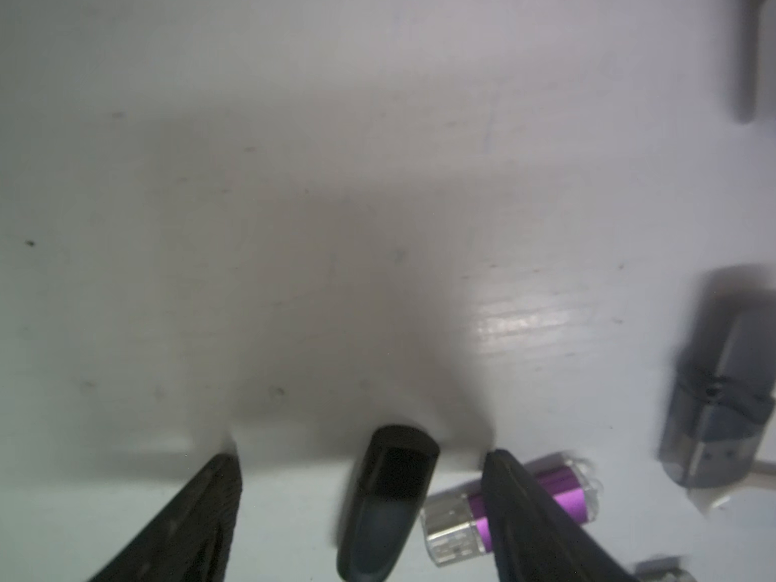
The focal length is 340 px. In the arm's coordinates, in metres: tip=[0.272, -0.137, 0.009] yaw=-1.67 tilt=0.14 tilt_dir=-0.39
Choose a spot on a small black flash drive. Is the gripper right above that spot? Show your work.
Small black flash drive: at (387, 501)
Spot straight below the gripper: (367, 467)
Error right in the image ≈ 0.005 m
Error up in the image ≈ 0.000 m
Image right, in the arm's axes = (cos(yaw), sin(yaw)) = (cos(-1.67), sin(-1.67)) = (-0.099, -0.995)
Image up, in the arm's axes = (-sin(yaw), cos(yaw)) = (0.995, -0.099)
Move = error right × image right + error up × image up = 0.005 × (-0.099, -0.995) + 0.000 × (0.995, -0.099) = (0.000, -0.005) m
Goal = tip + move = (0.272, -0.137) + (0.000, -0.005) = (0.272, -0.142) m
Distance to move = √(0.000² + (-0.005)²) = 0.005 m
Lined up (within 0.02 m)? 0.005 < 0.02, so yes
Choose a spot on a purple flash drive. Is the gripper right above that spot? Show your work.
Purple flash drive: at (562, 487)
Spot straight below the gripper: (367, 467)
Error right in the image ≈ 0.054 m
Error up in the image ≈ -0.003 m
Image right, in the arm's axes = (cos(yaw), sin(yaw)) = (cos(-1.67), sin(-1.67)) = (-0.099, -0.995)
Image up, in the arm's axes = (-sin(yaw), cos(yaw)) = (0.995, -0.099)
Move = error right × image right + error up × image up = 0.054 × (-0.099, -0.995) + (-0.003) × (0.995, -0.099) = (-0.008, -0.053) m
Goal = tip + move = (0.272, -0.137) + (-0.008, -0.053) = (0.264, -0.190) m
Distance to move = √((-0.008)² + (-0.053)²) = 0.054 m
Lined up (within 0.02 m)? 0.054 ≥ 0.02, so no
